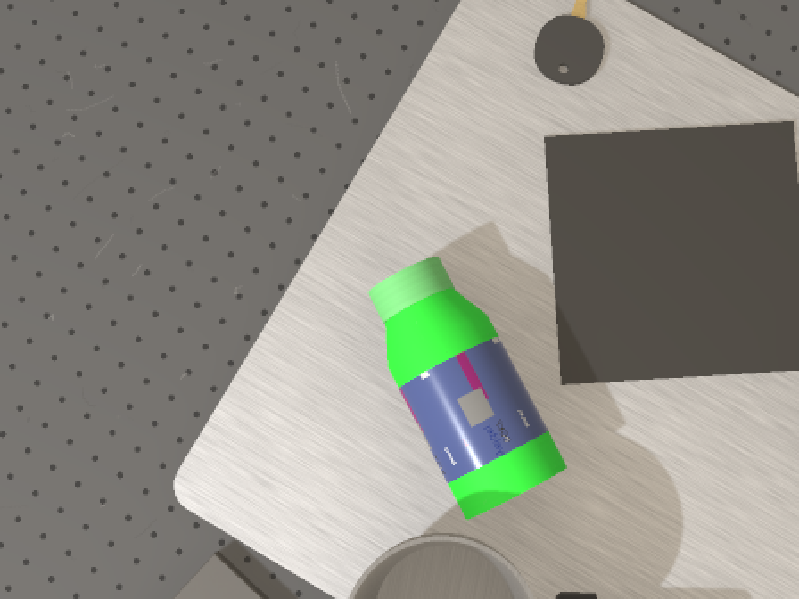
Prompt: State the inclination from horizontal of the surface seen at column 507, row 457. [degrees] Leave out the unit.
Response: 7

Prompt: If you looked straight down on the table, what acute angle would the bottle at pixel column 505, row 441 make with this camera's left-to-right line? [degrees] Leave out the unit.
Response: 63

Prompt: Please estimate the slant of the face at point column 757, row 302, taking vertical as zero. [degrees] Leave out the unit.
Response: 90

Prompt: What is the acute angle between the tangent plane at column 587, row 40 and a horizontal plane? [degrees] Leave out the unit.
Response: 0

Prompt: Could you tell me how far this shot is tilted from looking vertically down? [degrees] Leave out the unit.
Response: 7

